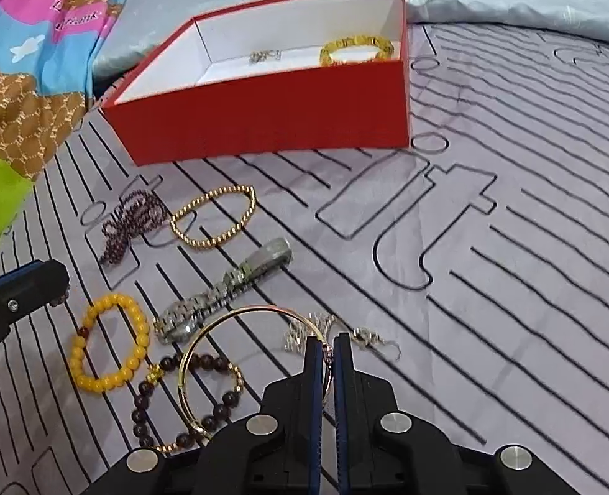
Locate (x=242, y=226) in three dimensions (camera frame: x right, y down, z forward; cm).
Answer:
(-3.9, -1.3, 23.7)

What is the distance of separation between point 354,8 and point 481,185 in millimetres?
238

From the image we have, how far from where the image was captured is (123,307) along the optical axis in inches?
8.82

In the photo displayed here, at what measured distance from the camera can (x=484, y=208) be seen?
20.4 centimetres

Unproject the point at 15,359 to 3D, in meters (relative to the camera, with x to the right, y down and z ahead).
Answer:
(-0.219, 0.082, 0.222)

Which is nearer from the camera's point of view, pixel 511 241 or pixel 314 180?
pixel 511 241

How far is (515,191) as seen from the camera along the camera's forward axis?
0.671 feet

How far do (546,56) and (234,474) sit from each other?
40.1 cm

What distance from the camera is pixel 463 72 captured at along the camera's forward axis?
287 mm

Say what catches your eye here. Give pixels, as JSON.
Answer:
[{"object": "thin bangle", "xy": [227, 317]}]

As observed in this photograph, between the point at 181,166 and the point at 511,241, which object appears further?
the point at 181,166

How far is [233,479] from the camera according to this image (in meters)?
0.061

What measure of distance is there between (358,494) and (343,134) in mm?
222

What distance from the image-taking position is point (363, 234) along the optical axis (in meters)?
0.214

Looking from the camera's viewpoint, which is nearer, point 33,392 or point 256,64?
point 33,392

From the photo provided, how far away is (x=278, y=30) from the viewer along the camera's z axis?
14.28 inches

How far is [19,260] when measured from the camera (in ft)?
0.923

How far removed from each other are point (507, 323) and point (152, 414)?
18.6 cm
